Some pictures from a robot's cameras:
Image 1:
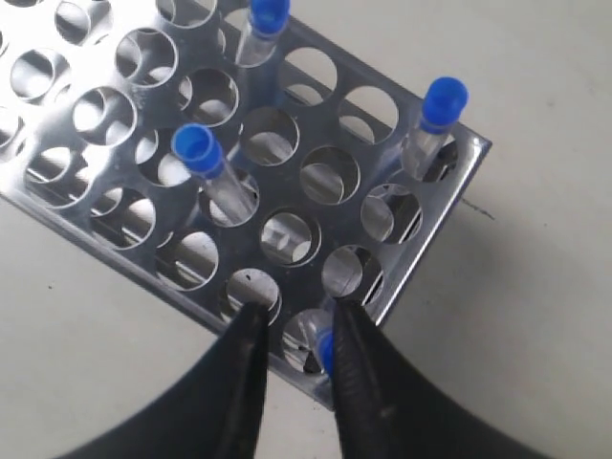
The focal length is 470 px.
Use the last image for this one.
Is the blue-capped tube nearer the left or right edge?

Right

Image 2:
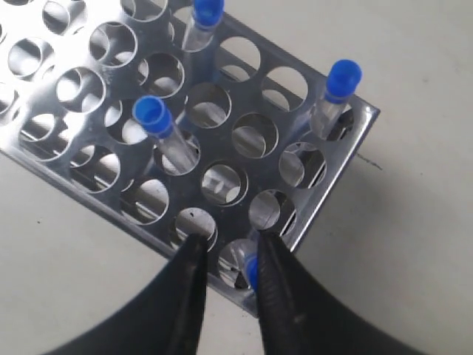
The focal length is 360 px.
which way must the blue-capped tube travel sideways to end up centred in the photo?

Left

